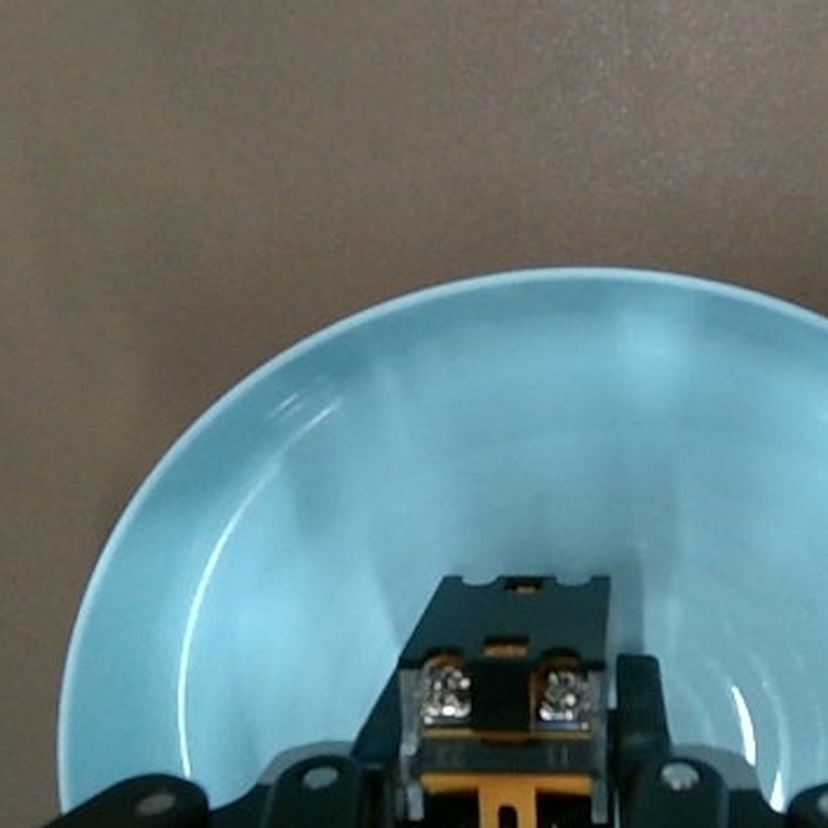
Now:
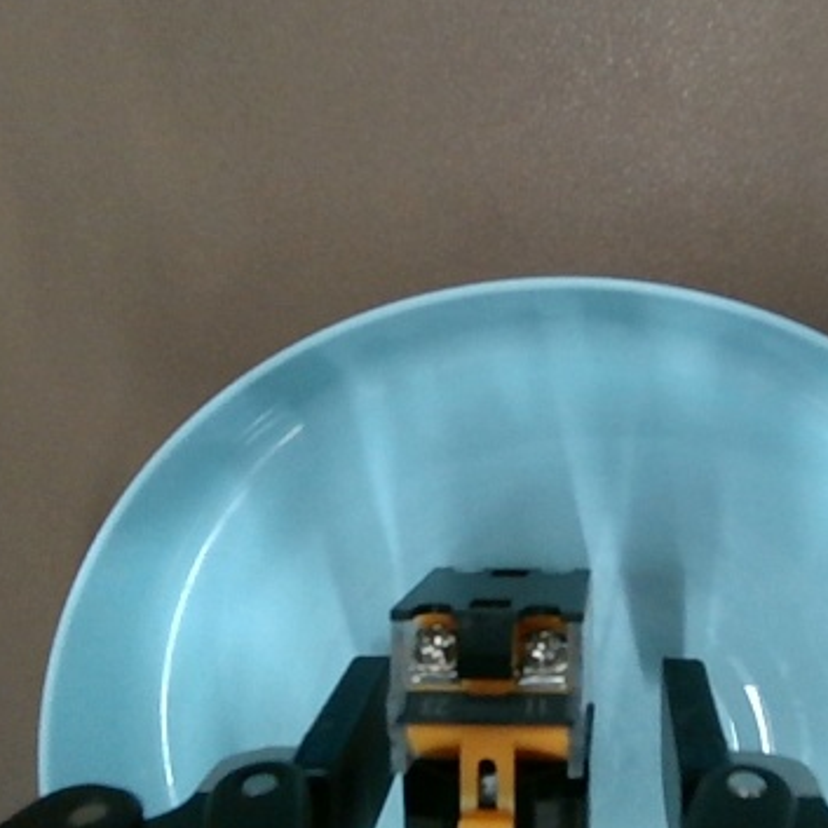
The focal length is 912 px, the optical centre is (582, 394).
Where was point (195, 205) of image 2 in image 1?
[213, 197]
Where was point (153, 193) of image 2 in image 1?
[171, 185]
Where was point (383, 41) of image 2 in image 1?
[400, 32]
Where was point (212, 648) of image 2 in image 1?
[229, 639]
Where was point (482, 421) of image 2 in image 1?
[498, 412]
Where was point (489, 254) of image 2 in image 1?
[505, 245]
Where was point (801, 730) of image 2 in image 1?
[817, 722]
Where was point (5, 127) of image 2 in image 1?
[25, 120]
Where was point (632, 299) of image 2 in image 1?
[649, 289]
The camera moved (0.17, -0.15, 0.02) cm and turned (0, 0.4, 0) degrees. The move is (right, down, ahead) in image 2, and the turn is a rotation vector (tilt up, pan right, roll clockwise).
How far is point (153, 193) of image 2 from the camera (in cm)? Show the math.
In image 1: (171, 185)
Lens distortion: small
Corrected for the turn = (171, 185) rotated by (0, -0.4, 0) degrees = (163, 184)
Parallax in x = 163 − 153 = 10 px
Pixels from centre = 163 − 582 = -419 px
Depth = (focal length × move right − pixels from centre × move ahead) / parallax = (912 × 0.17 − (-419) × 0.02) / 10 = (155.04 − (-8.38)) / 10 = 163.42 / 10 = 16.3 cm
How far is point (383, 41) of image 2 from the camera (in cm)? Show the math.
In image 1: (400, 32)
Lens distortion: small
Corrected for the turn = (400, 32) rotated by (0, -0.4, 0) degrees = (393, 31)
Parallax in x = 393 − 383 = 10 px
Pixels from centre = 393 − 582 = -189 px
Depth = (focal length × move right − pixels from centre × move ahead) / parallax = (912 × 0.17 − (-189) × 0.02) / 10 = (155.04 − (-3.78)) / 10 = 158.82 / 10 = 15.9 cm
